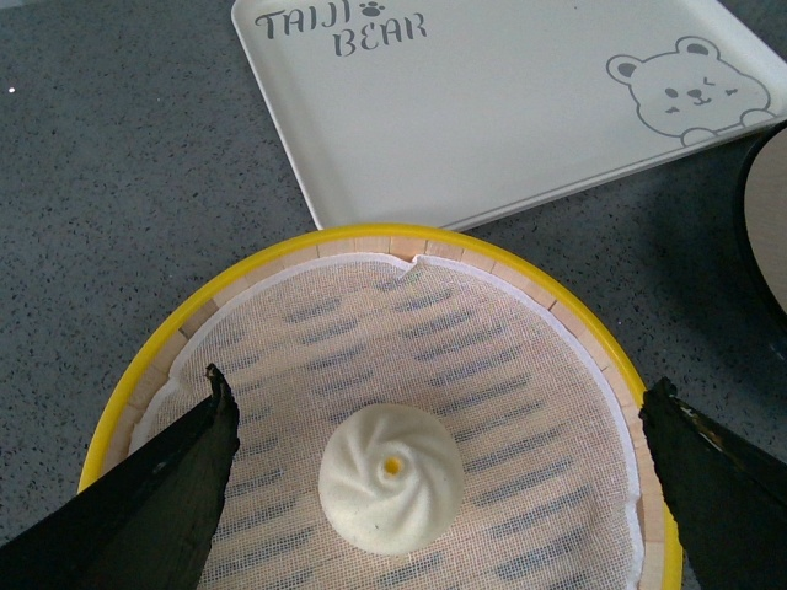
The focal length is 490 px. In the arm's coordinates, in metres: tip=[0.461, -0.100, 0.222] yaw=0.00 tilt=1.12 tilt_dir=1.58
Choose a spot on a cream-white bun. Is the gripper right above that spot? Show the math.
Cream-white bun: at (391, 477)
Spot straight below the gripper: (416, 501)
Gap right in the picture ≈ -0.009 m
Gap up in the picture ≈ 0.008 m
Picture right, in the arm's axes = (cos(yaw), sin(yaw)) = (cos(0.00), sin(0.00)) = (1.000, 0.000)
Picture up, in the arm's axes = (-sin(yaw), cos(yaw)) = (0.000, 1.000)
Move = gap right * picture right + gap up * picture up = -0.009 * (1.000, 0.000) + 0.008 * (0.000, 1.000) = (-0.009, 0.008) m
New position = tip + move = (0.461, -0.100) + (-0.009, 0.008) = (0.452, -0.092) m
Distance to move = sqrt((-0.009)^2 + 0.008^2) = 0.012 m
Lined up (within 0.02 m)? 0.012 < 0.02, so yes
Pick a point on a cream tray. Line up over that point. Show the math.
Cream tray: at (492, 100)
Spot straight below the gripper: (416, 501)
Gap right in the picture ≈ 0.062 m
Gap up in the picture ≈ 0.283 m
Picture right, in the arm's axes = (cos(yaw), sin(yaw)) = (cos(0.00), sin(0.00)) = (1.000, 0.000)
Picture up, in the arm's axes = (-sin(yaw), cos(yaw)) = (0.000, 1.000)
Move = gap right * picture right + gap up * picture up = 0.062 * (1.000, 0.000) + 0.283 * (0.000, 1.000) = (0.062, 0.283) m
New position = tip + move = (0.461, -0.100) + (0.062, 0.283) = (0.523, 0.183) m
Distance to move = sqrt(0.062^2 + 0.283^2) = 0.290 m
Lined up before moving (within 0.02 m)? 0.290 >= 0.02, so no
